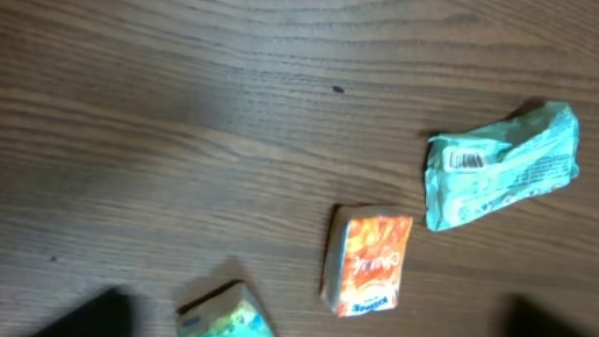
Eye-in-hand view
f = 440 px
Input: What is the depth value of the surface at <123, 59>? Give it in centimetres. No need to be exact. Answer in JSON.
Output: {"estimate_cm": 25}
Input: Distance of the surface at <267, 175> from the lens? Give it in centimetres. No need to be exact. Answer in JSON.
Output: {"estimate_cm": 29}
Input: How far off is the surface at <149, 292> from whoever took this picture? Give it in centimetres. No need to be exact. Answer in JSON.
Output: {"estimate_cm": 29}
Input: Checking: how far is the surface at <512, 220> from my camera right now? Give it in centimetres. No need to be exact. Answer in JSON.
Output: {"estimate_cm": 37}
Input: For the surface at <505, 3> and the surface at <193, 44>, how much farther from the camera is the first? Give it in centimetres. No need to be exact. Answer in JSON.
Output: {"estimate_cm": 5}
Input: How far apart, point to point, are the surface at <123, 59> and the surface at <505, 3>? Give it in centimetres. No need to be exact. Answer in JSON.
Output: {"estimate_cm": 26}
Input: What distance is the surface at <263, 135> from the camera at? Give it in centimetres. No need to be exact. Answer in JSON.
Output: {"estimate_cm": 29}
